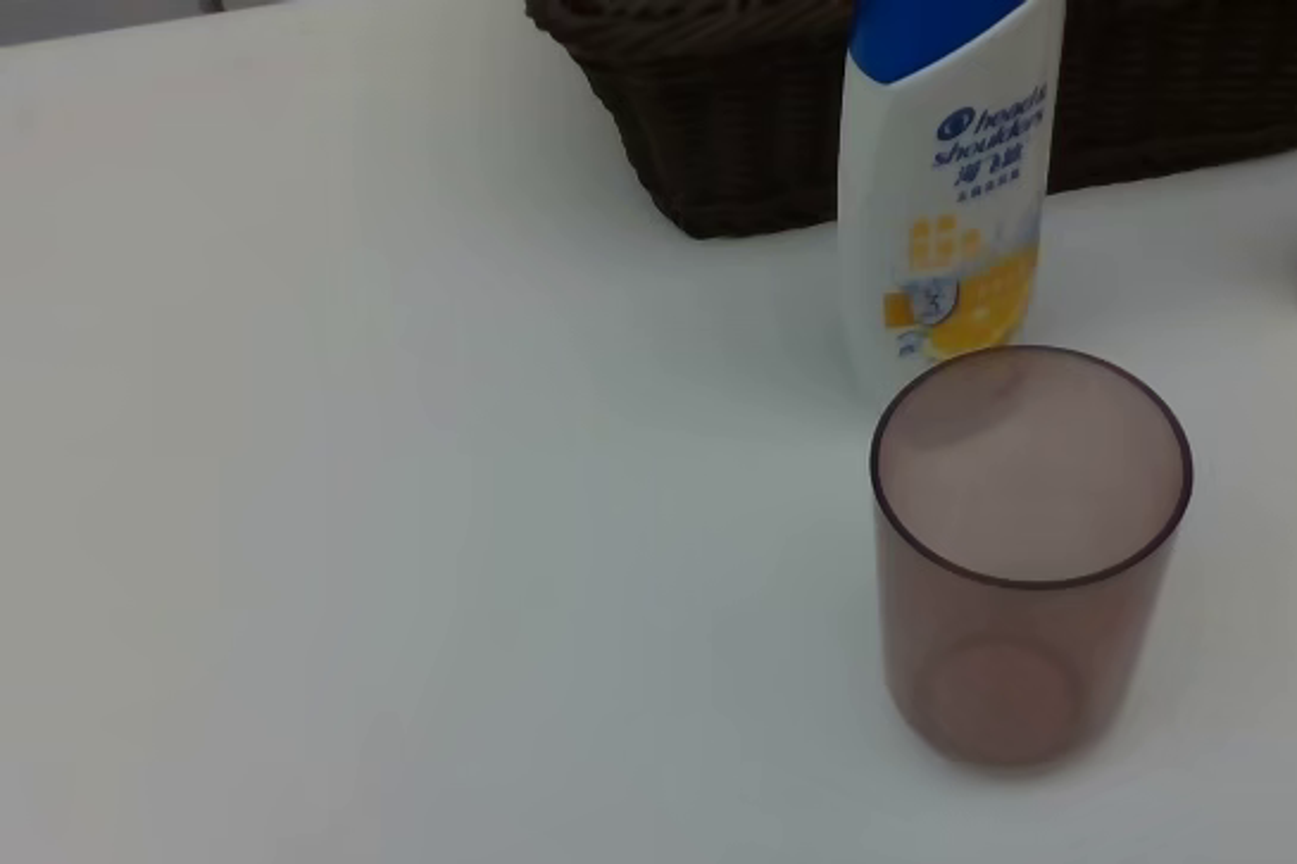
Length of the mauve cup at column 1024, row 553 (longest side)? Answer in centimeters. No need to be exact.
11 cm
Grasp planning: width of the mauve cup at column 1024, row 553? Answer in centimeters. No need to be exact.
7 cm
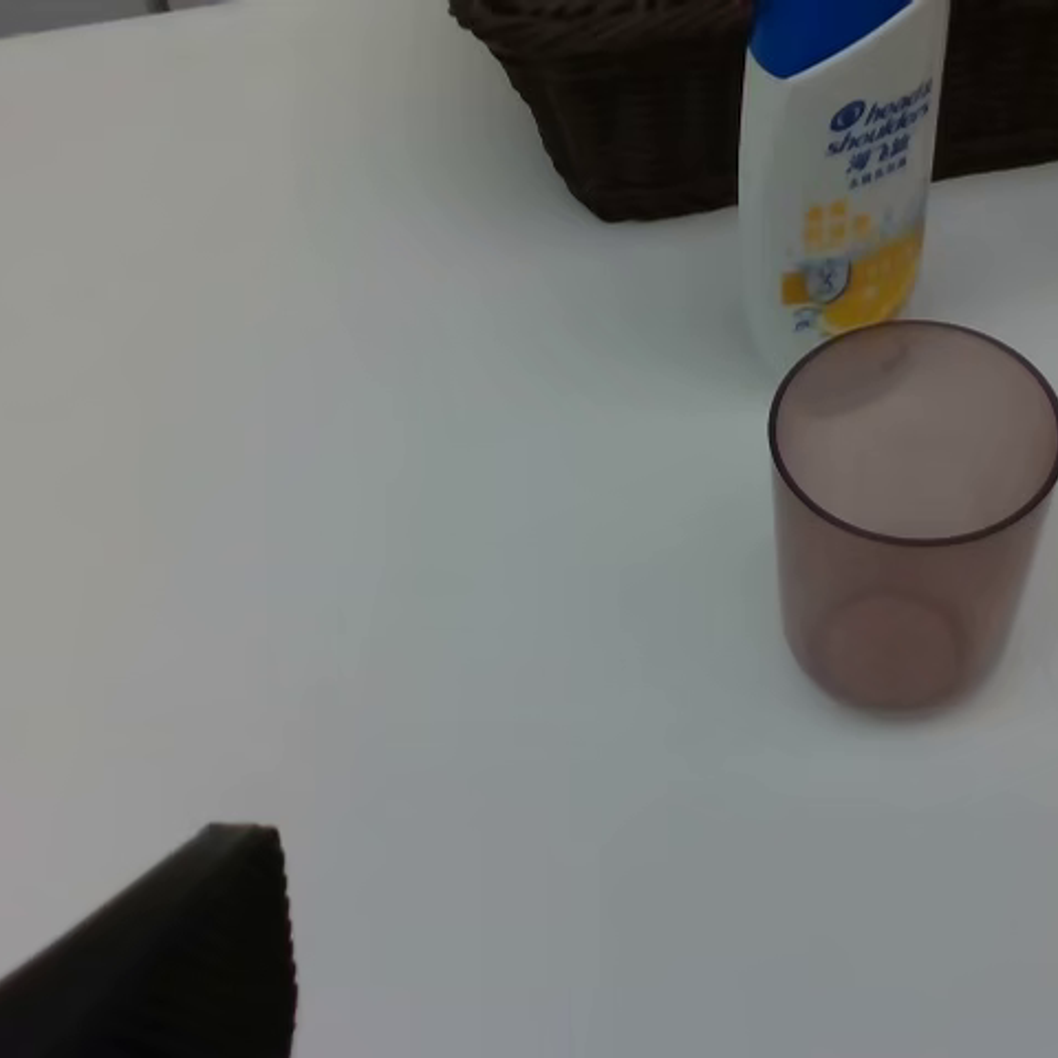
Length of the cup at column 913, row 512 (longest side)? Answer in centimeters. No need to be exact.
11 cm
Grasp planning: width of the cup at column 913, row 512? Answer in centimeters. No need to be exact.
7 cm
